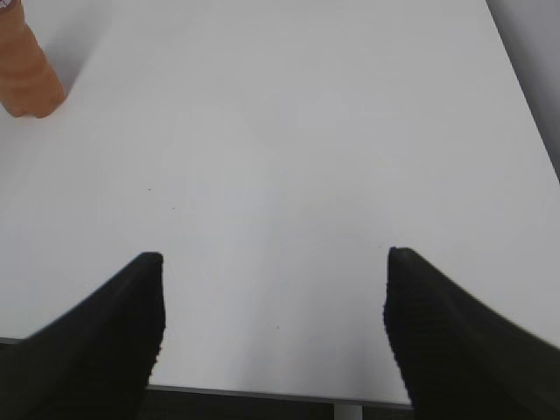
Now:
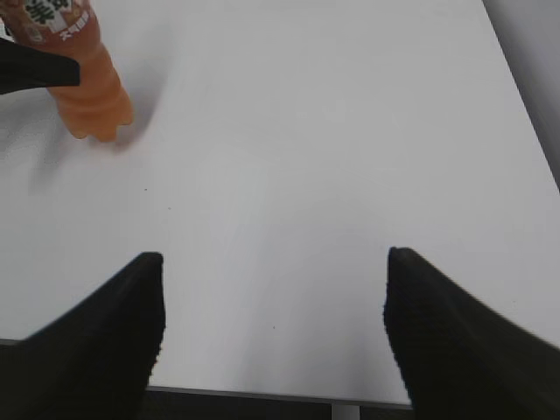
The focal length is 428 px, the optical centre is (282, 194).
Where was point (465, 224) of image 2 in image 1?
[478, 234]
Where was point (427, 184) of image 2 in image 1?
[439, 194]
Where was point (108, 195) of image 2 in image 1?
[129, 205]
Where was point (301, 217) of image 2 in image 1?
[317, 227]
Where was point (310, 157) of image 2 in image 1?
[324, 168]
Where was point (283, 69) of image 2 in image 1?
[296, 80]
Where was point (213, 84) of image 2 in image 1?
[228, 95]
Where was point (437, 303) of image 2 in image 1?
on the gripper
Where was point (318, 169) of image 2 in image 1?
[332, 179]
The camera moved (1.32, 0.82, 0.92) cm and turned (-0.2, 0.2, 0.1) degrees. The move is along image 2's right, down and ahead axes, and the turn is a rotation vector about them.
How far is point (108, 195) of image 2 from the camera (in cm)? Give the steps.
In image 1: (129, 205)
Lens distortion: small
Without the rotation = (129, 205) rotated by (0.2, -0.2, -0.1) degrees = (127, 204)
Disparity in x = 127 - 108 = 19 px
Pixels from centre = 127 - 282 = -155 px
Depth = (focal length * move right - pixels from centre * move ahead) / disparity = (428 * 1.32 - (-155) * 0.92) / 19 = (564.96 - (-142.6)) / 19 = 707.56 / 19 = 37.2 cm
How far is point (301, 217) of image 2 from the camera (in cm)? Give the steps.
In image 1: (317, 227)
Lens distortion: small
Without the rotation = (317, 227) rotated by (0.2, -0.2, -0.1) degrees = (316, 225)
Disparity in x = 316 - 301 = 15 px
Pixels from centre = 316 - 282 = 34 px
Depth = (focal length * move right - pixels from centre * move ahead) / disparity = (428 * 1.32 - 34 * 0.92) / 15 = (564.96 - 31.28) / 15 = 533.68 / 15 = 35.6 cm
